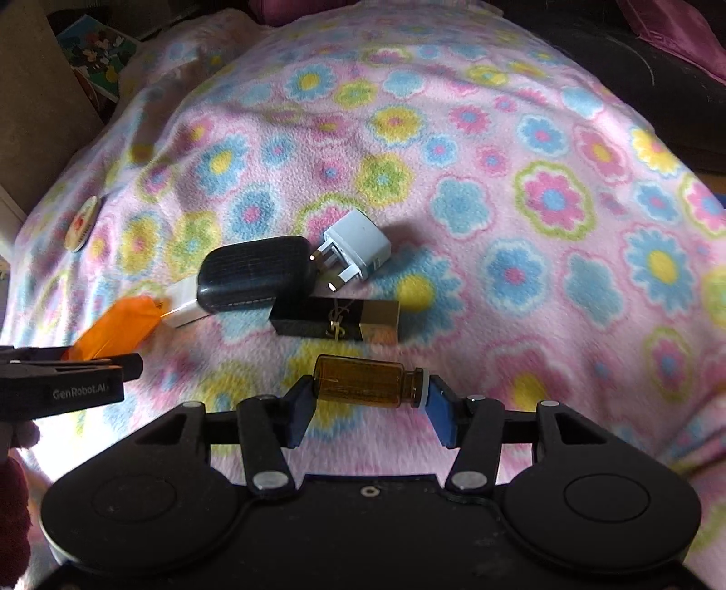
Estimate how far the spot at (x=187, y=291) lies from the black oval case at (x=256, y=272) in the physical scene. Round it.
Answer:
0.06m.
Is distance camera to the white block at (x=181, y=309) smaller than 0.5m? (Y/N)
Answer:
Y.
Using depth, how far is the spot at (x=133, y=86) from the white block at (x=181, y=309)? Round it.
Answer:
0.66m.
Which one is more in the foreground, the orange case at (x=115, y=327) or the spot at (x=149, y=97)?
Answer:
The orange case at (x=115, y=327).
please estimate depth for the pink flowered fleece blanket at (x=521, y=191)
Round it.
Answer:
0.24m.
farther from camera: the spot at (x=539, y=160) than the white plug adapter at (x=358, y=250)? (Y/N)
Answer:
Y.
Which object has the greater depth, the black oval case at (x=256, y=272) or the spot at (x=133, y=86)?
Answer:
The spot at (x=133, y=86).
